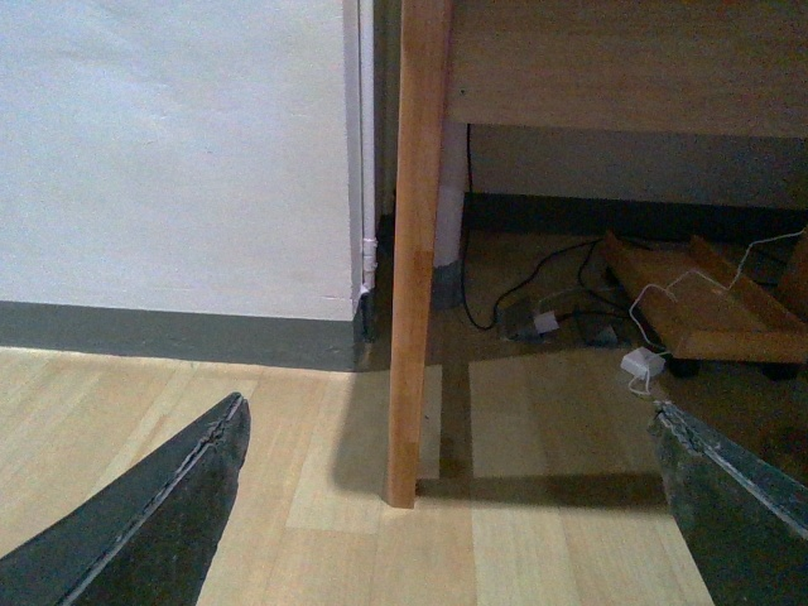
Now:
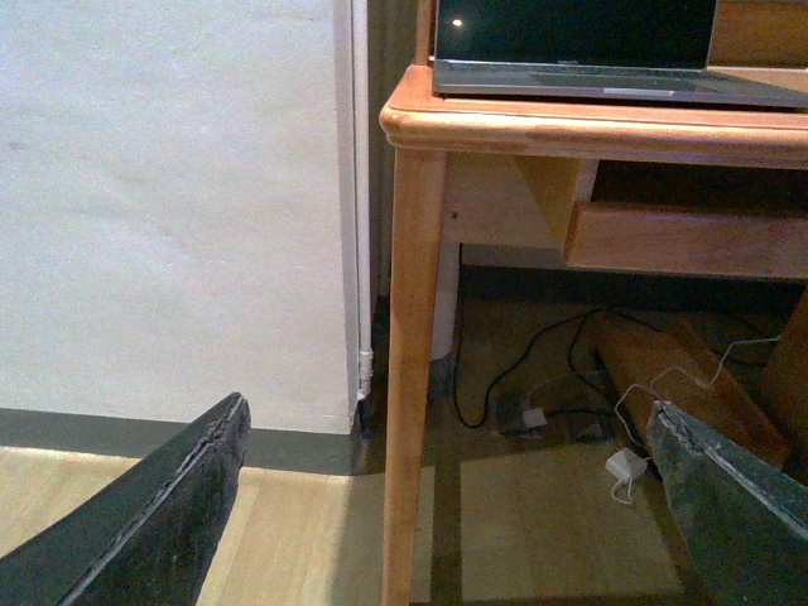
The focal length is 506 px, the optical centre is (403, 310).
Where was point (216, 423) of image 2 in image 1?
on the gripper
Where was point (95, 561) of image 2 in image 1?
on the gripper
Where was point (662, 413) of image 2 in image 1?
on the gripper
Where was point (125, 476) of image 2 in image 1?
on the gripper
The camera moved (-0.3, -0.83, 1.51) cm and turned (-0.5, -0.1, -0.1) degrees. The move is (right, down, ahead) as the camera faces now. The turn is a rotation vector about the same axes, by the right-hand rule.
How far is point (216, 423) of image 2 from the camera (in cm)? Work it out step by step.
In image 1: it moves with the camera, so can't triangulate
Estimated depth ≈ 8.7 cm
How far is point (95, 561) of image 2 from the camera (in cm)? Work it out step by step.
In image 1: it moves with the camera, so can't triangulate
Estimated depth ≈ 6.0 cm
